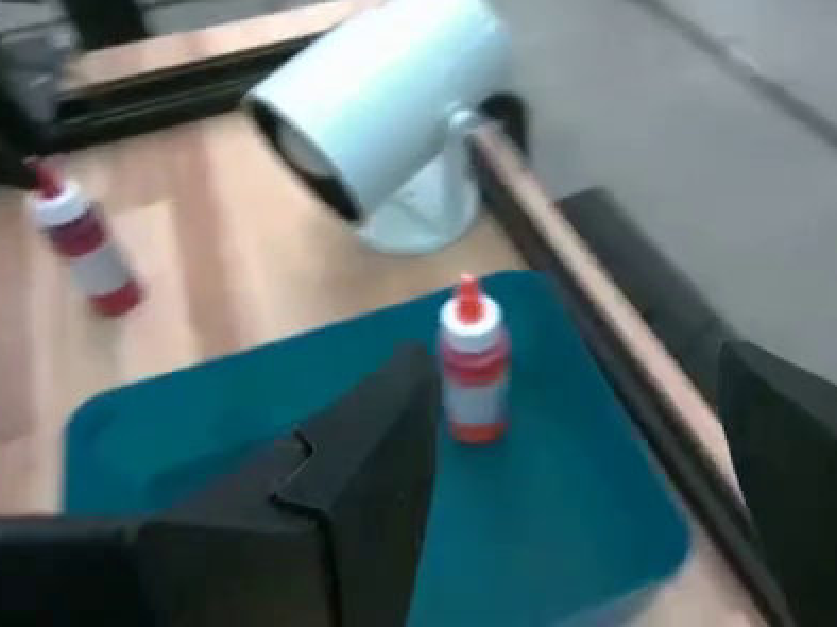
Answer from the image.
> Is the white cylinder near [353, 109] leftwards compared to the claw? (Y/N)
Y
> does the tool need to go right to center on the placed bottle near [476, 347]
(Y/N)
N
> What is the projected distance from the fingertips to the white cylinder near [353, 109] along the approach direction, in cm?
30.6 centimetres
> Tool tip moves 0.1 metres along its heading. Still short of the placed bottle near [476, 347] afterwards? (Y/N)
Y
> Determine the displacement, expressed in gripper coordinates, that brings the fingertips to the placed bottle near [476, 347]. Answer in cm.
2.9 centimetres left / 10.7 centimetres down / 20.0 centimetres forward
